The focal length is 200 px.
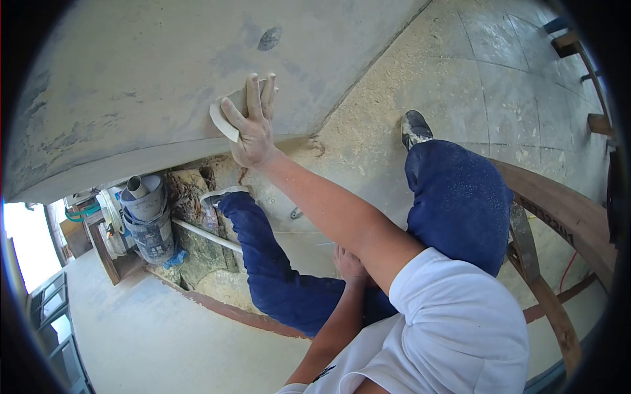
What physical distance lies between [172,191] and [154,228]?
23.7cm

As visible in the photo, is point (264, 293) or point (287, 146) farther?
point (287, 146)

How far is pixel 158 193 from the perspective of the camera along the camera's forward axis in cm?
85.6

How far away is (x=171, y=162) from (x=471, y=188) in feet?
3.998

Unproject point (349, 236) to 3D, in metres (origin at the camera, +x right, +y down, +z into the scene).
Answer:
(0.051, 0.059, 0.300)

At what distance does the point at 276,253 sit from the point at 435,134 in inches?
25.75

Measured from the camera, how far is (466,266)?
150 millimetres

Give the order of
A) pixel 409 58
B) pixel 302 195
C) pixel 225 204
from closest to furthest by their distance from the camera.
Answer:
pixel 302 195, pixel 409 58, pixel 225 204

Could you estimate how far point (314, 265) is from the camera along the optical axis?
0.878 meters

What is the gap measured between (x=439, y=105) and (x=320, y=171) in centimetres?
47.7

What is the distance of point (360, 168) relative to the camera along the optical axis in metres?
0.661

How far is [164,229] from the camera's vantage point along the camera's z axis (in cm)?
92.9

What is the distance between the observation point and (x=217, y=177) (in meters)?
0.860

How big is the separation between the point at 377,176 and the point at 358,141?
0.132 m

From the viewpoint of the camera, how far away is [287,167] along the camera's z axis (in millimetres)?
320

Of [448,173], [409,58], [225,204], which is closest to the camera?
[448,173]

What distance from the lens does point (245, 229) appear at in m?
0.701

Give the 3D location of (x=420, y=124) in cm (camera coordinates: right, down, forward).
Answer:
(31.4, -22.1, 52.0)

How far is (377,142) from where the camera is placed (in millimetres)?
618

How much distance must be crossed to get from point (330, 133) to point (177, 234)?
1.166 m

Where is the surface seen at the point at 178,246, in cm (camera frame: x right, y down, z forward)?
(-92.2, 32.5, 110.6)

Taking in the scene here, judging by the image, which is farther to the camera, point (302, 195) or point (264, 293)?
point (264, 293)
